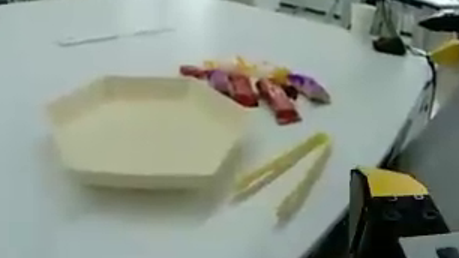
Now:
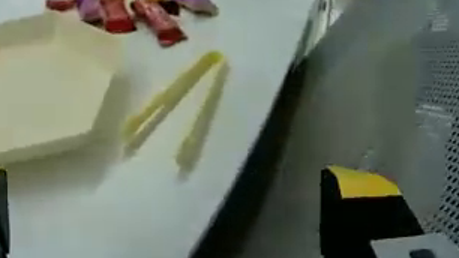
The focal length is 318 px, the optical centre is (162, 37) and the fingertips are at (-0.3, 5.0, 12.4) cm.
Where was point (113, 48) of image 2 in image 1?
[237, 117]
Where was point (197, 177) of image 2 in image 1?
[292, 227]
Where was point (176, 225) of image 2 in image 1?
out of view
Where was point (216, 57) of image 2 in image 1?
[323, 139]
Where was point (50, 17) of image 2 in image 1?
[184, 81]
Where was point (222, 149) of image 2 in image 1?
[317, 209]
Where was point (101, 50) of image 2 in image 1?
[226, 116]
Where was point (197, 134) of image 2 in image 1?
[298, 196]
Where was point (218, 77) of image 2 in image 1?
[322, 154]
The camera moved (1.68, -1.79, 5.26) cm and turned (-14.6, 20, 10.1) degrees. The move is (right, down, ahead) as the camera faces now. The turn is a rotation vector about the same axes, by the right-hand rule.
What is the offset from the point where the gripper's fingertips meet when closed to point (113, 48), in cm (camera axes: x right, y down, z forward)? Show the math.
In image 1: (237, 117)
Lens distortion: too large to triangulate
Estimated depth ~ 30.5 cm
Right of the camera = (x - centre x) * depth / focal length = (113 - 162) * 30.5 / 318 = -4.7 cm
Down from the camera = (y - centre y) * depth / focal length = (48 - 37) * 30.5 / 318 = 1.1 cm
Offset = (right, down, depth) - fingertips = (-4.7, 1.1, 30.5) - (-0.3, 5.0, 12.4) = (-4.4, -3.9, 18.1) cm
If I closed now, would that point be between the fingertips? no
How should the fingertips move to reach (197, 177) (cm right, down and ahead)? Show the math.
In image 1: (292, 227)
Lens distortion: too large to triangulate
Estimated depth ~ 20.1 cm
Right of the camera ~ 2.3 cm
Down from the camera ~ 9.6 cm
Offset = (right, down, depth) - fingertips = (2.3, 9.6, 20.1) - (-0.3, 5.0, 12.4) = (2.6, 4.6, 7.7) cm
If I closed now, would that point be between the fingertips? no
